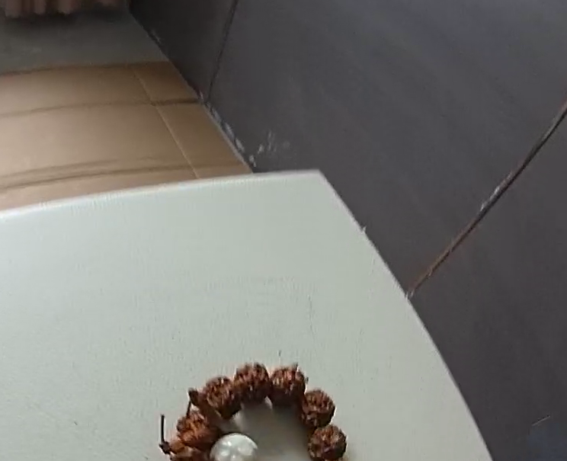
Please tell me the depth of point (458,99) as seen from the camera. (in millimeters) 617 millimeters.
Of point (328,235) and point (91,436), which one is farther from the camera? Point (328,235).
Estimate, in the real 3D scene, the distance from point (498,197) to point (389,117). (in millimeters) 220 millimeters.
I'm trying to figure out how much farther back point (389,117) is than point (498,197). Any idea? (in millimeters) 139 millimeters.
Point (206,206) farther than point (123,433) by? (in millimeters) 110 millimeters.
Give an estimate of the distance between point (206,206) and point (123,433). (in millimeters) 150 millimeters.
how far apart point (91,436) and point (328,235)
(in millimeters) 194 millimeters.
